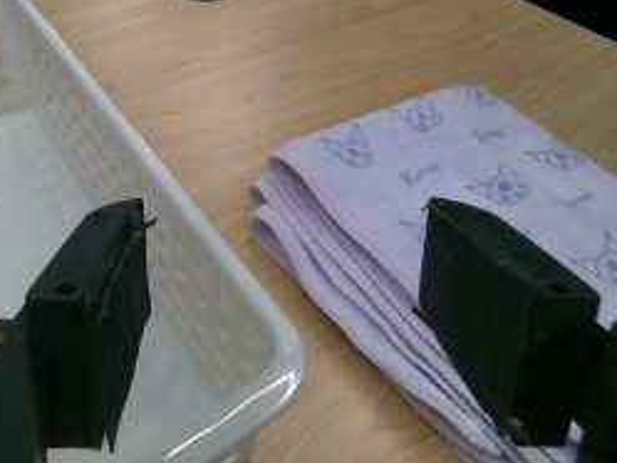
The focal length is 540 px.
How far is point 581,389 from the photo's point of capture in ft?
0.252

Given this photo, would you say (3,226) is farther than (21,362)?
Yes

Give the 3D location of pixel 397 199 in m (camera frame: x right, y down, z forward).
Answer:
(0.043, -0.016, 0.277)

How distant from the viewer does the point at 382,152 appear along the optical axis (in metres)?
0.295

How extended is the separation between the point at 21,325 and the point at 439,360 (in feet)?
0.601

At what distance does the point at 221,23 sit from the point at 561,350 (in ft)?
1.356

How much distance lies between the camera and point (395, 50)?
1.401 ft

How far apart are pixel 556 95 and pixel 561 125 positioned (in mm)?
38

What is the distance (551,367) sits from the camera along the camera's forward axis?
78mm

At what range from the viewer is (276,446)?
21.1cm

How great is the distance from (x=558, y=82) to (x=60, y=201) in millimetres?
360

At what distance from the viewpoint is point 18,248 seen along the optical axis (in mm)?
250

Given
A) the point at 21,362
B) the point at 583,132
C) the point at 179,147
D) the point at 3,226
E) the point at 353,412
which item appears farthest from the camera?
the point at 583,132

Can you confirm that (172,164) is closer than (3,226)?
No

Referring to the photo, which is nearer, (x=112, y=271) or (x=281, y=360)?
(x=112, y=271)

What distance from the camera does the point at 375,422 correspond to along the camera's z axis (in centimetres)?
22.4

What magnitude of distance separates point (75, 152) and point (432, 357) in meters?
0.197

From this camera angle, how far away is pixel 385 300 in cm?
23.8

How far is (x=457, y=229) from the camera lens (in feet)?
0.304

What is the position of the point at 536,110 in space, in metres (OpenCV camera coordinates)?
(0.154, -0.084, 0.391)

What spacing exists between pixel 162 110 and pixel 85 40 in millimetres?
113

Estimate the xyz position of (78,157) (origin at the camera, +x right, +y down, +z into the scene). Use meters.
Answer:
(-0.120, -0.039, 0.266)

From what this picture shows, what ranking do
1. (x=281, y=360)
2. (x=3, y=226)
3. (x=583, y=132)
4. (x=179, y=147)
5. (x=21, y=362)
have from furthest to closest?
(x=583, y=132), (x=179, y=147), (x=3, y=226), (x=281, y=360), (x=21, y=362)
